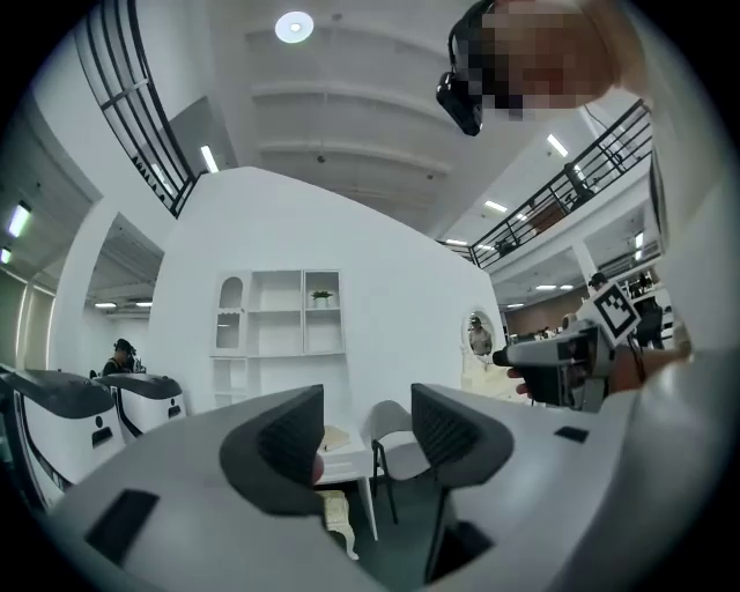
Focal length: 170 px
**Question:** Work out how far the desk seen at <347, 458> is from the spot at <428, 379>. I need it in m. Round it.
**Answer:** 1.1 m

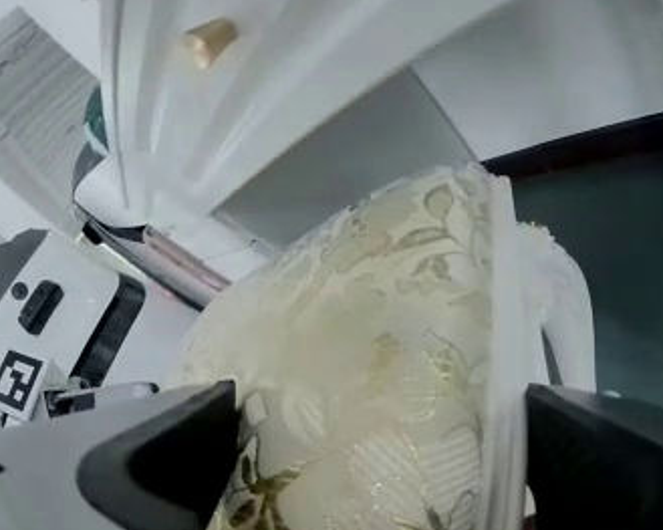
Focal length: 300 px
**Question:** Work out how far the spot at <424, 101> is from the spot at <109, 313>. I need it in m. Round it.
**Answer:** 1.1 m

